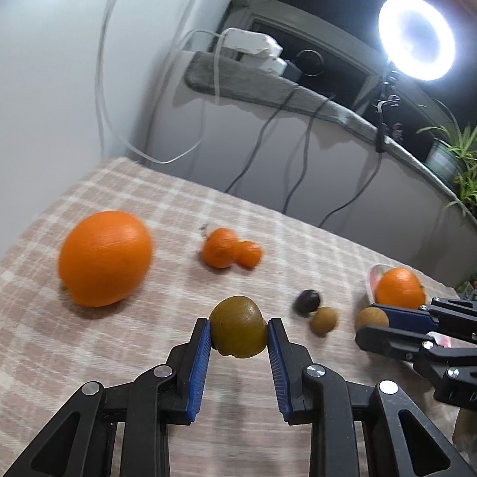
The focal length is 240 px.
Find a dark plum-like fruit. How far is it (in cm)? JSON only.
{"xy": [307, 301], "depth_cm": 21.8}
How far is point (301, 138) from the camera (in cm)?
43.6
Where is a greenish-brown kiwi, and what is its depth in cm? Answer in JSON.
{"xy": [238, 326], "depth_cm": 11.4}
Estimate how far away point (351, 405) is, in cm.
6.0
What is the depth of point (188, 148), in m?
0.462
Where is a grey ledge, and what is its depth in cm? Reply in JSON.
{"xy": [283, 91], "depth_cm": 36.7}
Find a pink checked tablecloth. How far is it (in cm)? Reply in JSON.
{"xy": [46, 356], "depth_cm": 11.2}
